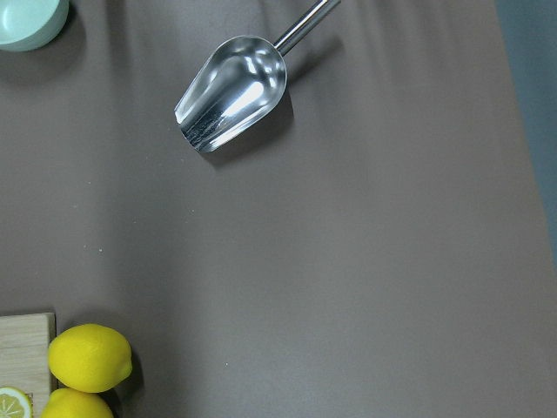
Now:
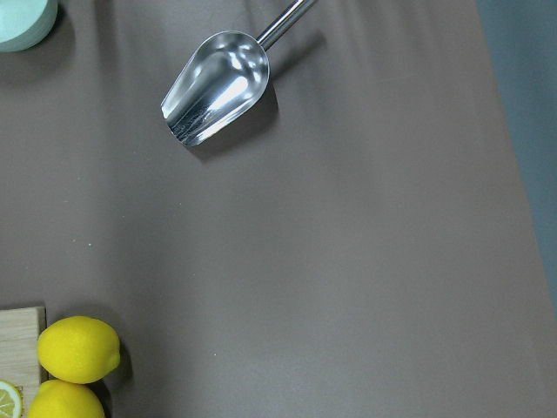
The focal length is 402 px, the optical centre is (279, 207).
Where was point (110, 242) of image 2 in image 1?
[122, 248]
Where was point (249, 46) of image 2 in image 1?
[266, 51]
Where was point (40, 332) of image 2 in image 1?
[50, 339]
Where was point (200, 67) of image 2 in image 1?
[215, 71]
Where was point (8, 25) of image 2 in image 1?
[17, 23]
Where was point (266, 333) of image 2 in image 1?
[278, 342]
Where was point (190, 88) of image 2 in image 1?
[204, 93]
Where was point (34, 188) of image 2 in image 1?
[44, 192]
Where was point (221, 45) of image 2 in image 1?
[237, 49]
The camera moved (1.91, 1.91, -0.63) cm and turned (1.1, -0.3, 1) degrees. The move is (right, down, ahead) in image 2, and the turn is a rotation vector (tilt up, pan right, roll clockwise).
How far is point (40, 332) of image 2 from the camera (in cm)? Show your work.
Same point in image 1: (50, 339)
Lens distortion: small
Without the rotation = (50, 339) rotated by (-1.1, 0.3, -1) degrees = (54, 351)
Disparity in y = 351 - 332 = 19 px
Pixels from centre = 351 - 207 = 144 px
Depth = (focal length * move down - pixels from centre * move ahead) / disparity = (402 * 1.91 - 144 * (-0.63)) / 19 = (767.82 - (-90.72)) / 19 = 858.54 / 19 = 45.2 cm
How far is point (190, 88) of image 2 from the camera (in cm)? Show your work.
Same point in image 1: (204, 93)
Lens distortion: small
Without the rotation = (204, 93) rotated by (-1.1, 0.3, -1) degrees = (205, 103)
Disparity in x = 205 - 190 = 15 px
Pixels from centre = 205 - 279 = -74 px
Depth = (focal length * move right - pixels from centre * move ahead) / disparity = (402 * 1.91 - (-74) * (-0.63)) / 15 = (767.82 - 46.62) / 15 = 721.2 / 15 = 48.1 cm
